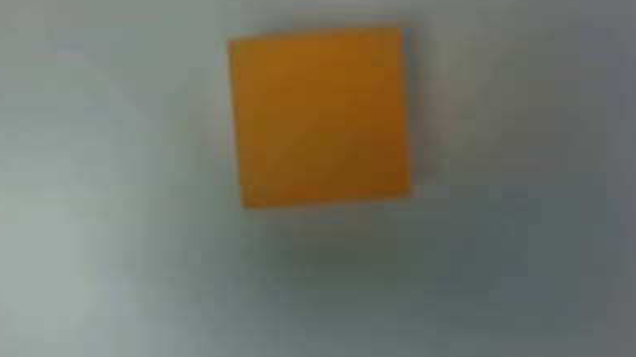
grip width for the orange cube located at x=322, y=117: 42 mm
